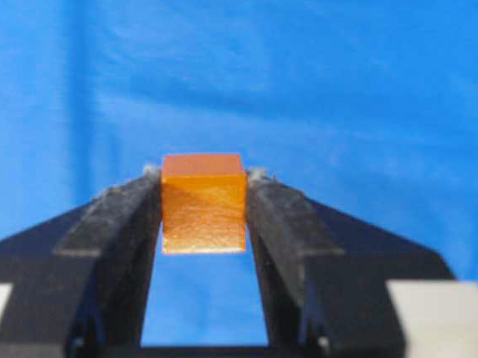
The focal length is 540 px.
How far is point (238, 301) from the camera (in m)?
0.381
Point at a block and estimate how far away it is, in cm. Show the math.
Position in the image: (203, 202)
Edge pixels: (204, 154), (204, 253)
Apparent size = 253 − 154 = 99 px
True size ≈ 2.9 cm
Depth = focal length × true size / apparent size = 540 × 2.9 / 99 = 15.8 cm
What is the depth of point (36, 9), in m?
0.325
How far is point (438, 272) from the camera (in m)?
0.080
